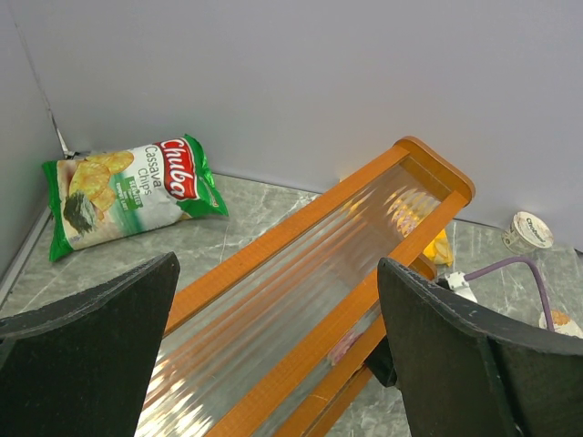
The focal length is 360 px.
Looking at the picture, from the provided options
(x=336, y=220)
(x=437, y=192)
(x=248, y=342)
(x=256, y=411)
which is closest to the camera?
(x=256, y=411)

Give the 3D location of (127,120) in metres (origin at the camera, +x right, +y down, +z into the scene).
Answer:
(-0.287, -0.177, 0.626)

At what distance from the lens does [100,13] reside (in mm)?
480

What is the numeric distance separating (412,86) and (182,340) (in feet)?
1.648

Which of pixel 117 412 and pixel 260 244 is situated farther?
pixel 260 244

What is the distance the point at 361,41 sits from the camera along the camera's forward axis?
50.2 cm

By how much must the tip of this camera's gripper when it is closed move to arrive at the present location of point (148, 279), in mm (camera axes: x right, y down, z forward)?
(-42, 2, -28)

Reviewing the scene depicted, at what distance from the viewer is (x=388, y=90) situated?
1.855 ft

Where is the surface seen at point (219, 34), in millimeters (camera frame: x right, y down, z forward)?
(-101, -264, 500)

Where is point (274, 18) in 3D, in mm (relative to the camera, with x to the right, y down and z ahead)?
(-21, -276, 482)

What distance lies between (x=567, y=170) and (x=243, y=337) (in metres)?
0.727

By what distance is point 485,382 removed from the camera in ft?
0.214

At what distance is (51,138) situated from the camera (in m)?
0.615

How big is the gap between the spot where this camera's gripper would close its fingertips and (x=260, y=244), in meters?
0.152

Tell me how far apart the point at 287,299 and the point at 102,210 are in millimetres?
380

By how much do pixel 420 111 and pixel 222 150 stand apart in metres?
0.360

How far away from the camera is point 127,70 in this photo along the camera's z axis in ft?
1.799

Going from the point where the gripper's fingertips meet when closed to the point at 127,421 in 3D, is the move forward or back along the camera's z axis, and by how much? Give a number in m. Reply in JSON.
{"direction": "back", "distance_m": 0.043}

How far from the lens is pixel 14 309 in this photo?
0.486 meters

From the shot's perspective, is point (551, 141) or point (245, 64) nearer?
point (245, 64)

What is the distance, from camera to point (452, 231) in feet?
2.576

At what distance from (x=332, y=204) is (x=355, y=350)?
0.592ft

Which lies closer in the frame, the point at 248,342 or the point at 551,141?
the point at 248,342

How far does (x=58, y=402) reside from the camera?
7.5cm

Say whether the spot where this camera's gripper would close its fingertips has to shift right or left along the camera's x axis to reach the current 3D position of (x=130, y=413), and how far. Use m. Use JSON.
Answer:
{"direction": "left", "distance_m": 0.043}

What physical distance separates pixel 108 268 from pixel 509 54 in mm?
675

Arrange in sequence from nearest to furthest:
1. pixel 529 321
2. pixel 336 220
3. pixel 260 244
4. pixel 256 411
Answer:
1. pixel 256 411
2. pixel 260 244
3. pixel 336 220
4. pixel 529 321
